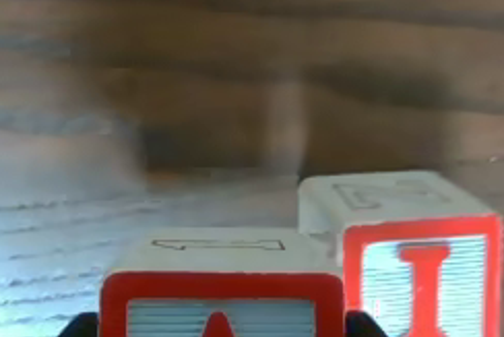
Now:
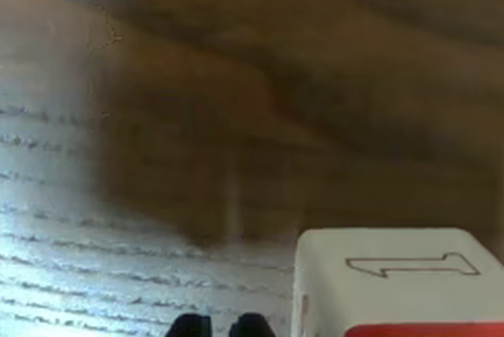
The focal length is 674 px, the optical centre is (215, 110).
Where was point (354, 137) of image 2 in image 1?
[200, 171]
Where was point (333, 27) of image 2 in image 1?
[161, 95]
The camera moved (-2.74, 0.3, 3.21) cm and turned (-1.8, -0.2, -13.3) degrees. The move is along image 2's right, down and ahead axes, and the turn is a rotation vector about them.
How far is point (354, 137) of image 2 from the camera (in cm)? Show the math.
In image 1: (200, 171)
Lens distortion: small
With the camera's turn undone = (200, 171) rotated by (1.8, 0.2, 13.3) degrees = (191, 145)
Disparity in x = 191 − 354 = -163 px
Pixels from centre = 191 − 215 = -24 px
Depth = (focal length × move right − pixels from centre × move ahead) / disparity = (674 × (-2.74) − (-24) × 3.21) / (-163) = (-1846.76 − (-77.04)) / (-163) = -1769.72 / (-163) = 10.9 cm
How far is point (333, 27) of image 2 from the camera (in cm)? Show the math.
In image 1: (161, 95)
Lens distortion: small
With the camera's turn undone = (161, 95) rotated by (1.8, 0.2, 13.3) degrees = (171, 62)
Disparity in x = 171 − 333 = -162 px
Pixels from centre = 171 − 215 = -44 px
Depth = (focal length × move right − pixels from centre × move ahead) / disparity = (674 × (-2.74) − (-44) × 3.21) / (-162) = (-1846.76 − (-141.24)) / (-162) = -1705.52 / (-162) = 10.5 cm
